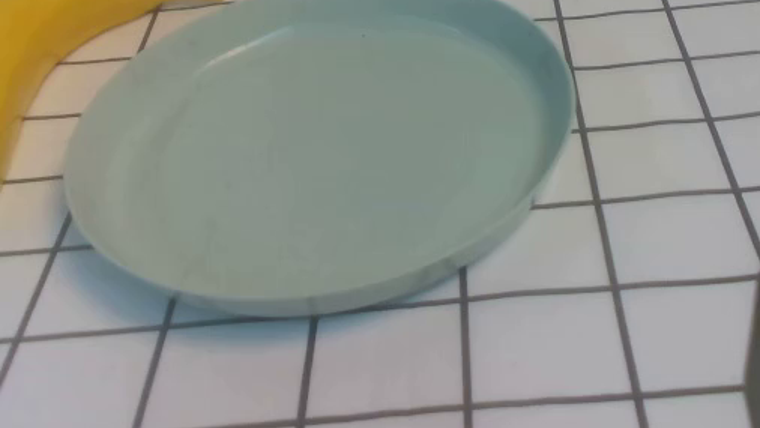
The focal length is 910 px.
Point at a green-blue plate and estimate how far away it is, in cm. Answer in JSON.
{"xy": [316, 137], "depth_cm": 36.2}
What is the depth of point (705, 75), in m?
0.37
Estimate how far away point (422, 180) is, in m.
0.34
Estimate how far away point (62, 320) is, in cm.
30.7
